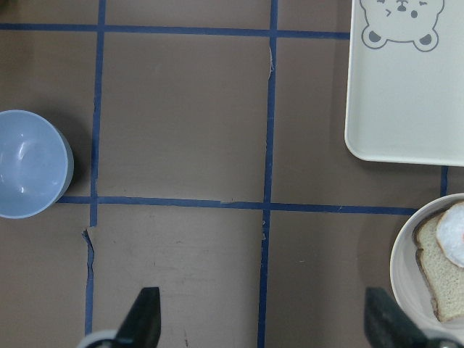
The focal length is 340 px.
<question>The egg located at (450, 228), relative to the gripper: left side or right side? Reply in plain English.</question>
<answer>Relative to the gripper, the egg located at (450, 228) is on the right.</answer>
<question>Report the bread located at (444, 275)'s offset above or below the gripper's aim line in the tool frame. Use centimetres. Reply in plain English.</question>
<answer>The up/down move of the end effector in its own frame that lines it up with the bread located at (444, 275) is 11 centimetres down.</answer>
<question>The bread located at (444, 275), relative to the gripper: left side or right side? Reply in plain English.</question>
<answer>Relative to the gripper, the bread located at (444, 275) is on the right.</answer>
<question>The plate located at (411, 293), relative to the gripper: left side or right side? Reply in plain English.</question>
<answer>Relative to the gripper, the plate located at (411, 293) is on the right.</answer>
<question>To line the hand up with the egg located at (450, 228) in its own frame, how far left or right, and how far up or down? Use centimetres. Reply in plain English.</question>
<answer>To center the egg located at (450, 228) on the tool axis, the gripper moves 27 centimetres right and 4 centimetres down.</answer>
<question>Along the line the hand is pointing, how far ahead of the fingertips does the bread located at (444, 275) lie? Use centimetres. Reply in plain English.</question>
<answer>The approach-axis offset between the TCP and the bread located at (444, 275) is 27 centimetres.</answer>
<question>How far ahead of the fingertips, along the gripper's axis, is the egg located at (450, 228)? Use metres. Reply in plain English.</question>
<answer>Along the gripper's pointing direction, the egg located at (450, 228) lies ahead of the fingertips by 0.27 metres.</answer>
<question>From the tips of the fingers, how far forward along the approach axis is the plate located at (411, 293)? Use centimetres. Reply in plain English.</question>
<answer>Looking down the gripper's axis, the fingertips are behind the plate located at (411, 293) by 28 centimetres.</answer>
